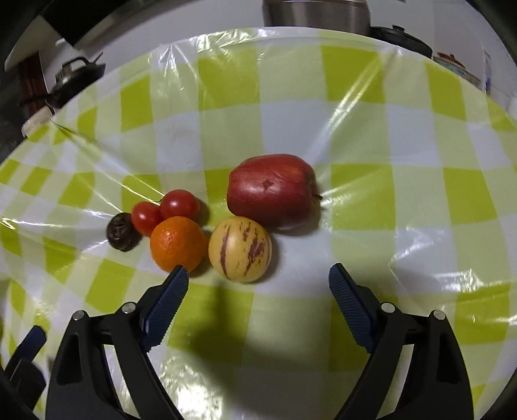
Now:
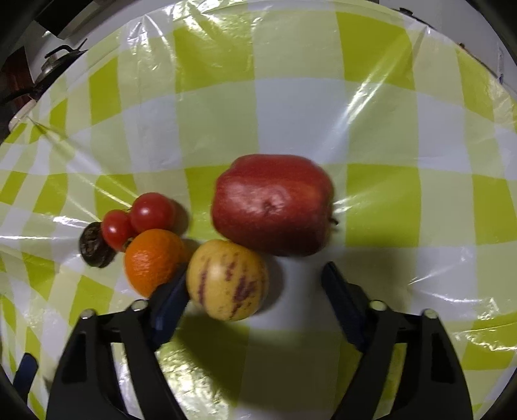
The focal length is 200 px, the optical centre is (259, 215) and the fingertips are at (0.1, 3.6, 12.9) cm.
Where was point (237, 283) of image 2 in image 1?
[251, 242]
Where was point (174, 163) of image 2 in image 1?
[196, 166]
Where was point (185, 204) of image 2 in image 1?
[204, 200]
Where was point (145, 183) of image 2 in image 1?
[170, 182]
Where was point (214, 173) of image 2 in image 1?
[228, 172]
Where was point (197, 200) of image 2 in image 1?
[214, 195]
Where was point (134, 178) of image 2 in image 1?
[159, 178]
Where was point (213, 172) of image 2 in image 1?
[226, 173]
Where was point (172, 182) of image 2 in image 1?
[193, 181]
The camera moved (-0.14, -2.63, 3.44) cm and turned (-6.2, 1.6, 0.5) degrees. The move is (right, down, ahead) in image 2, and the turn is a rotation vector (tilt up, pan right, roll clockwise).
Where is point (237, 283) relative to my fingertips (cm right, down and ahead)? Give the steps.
Same point in image 1: (251, 242)
Lens distortion: small
Corrected for the turn = (251, 242) rotated by (6.2, -1.6, -0.5) degrees = (246, 220)
Disparity in y = 220 - 283 = -63 px
Pixels from centre = 220 - 215 = 5 px
Depth = (focal length × move down - pixels from centre × move ahead) / disparity = (200 × (-2.63) - 5 × 3.44) / (-63) = (-526 - 17.2) / (-63) = -543.2 / (-63) = 8.6 cm
Right of the camera ≈ -1.0 cm
Down from the camera ≈ 3.1 cm
Offset = (right, down, depth) - fingertips = (-1.0, 3.1, 8.6) - (0.1, 3.6, 12.9) = (-1.1, -0.5, -4.3) cm
Would the fingertips close on that exact spot? maybe
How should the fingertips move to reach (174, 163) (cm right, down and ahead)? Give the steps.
Same point in image 1: (196, 166)
Lens distortion: small
Corrected for the turn = (196, 166) rotated by (6.2, -1.6, -0.5) degrees = (187, 142)
Disparity in y = 142 - 163 = -21 px
Pixels from centre = 142 - 215 = -73 px
Depth = (focal length × move down - pixels from centre × move ahead) / disparity = (200 × (-2.63) - (-73) × 3.44) / (-21) = (-526 - (-251.12)) / (-21) = -274.88 / (-21) = 13.1 cm
Right of the camera ≈ -6.1 cm
Down from the camera ≈ -3.7 cm
Offset = (right, down, depth) - fingertips = (-6.1, -3.7, 13.1) - (0.1, 3.6, 12.9) = (-6.2, -7.3, 0.2) cm
Would the fingertips close on that exact spot? no
